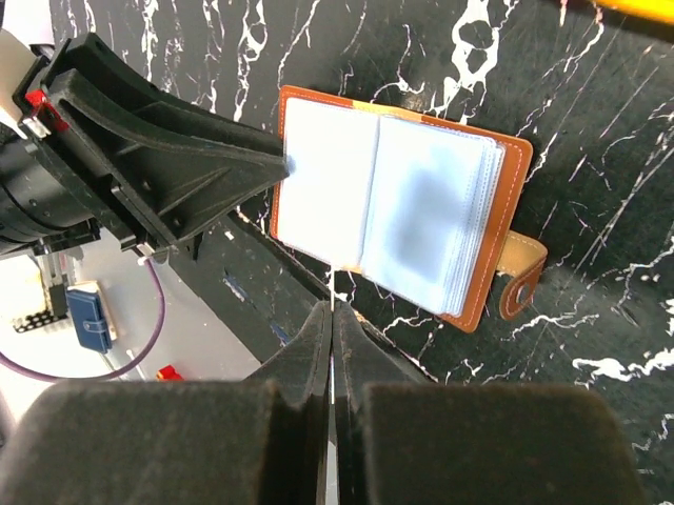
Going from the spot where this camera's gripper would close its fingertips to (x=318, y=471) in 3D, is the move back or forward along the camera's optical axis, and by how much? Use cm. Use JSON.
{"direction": "back", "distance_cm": 8.8}

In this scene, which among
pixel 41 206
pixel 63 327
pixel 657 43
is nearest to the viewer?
pixel 657 43

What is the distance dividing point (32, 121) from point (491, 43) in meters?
0.204

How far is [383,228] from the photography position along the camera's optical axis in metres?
0.234

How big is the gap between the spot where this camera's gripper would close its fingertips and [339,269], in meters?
0.140

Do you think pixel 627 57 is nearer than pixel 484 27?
Yes

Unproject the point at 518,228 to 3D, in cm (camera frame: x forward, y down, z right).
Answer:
(19.6, -1.3, 8.6)

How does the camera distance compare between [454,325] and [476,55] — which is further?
[454,325]

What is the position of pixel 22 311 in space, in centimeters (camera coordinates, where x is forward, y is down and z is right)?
(90.4, 12.2, -69.7)

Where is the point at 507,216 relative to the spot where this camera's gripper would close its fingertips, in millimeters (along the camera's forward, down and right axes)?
(43, -39, 80)

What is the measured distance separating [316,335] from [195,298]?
15.15 inches

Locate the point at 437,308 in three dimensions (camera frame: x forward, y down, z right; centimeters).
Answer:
(22.1, 2.8, 5.3)

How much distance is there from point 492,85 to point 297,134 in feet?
0.363

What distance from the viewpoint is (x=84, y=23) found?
443 mm

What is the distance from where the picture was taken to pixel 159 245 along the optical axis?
9.60 inches

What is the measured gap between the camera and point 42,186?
20.9 cm

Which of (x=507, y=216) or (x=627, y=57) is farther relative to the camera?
(x=507, y=216)

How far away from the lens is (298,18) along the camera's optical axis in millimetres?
248

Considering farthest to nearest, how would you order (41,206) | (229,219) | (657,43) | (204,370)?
(204,370), (229,219), (41,206), (657,43)

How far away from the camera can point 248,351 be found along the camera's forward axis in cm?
41.3

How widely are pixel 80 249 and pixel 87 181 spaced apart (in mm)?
609

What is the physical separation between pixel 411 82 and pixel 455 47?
0.028 m

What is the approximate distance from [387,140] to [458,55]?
0.051 metres

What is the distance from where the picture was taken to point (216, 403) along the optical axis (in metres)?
0.032

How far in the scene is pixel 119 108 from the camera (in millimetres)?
197

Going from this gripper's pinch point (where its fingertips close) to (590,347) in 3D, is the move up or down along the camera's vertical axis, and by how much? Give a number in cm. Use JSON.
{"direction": "down", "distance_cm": 2.2}

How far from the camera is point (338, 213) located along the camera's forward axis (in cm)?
24.6
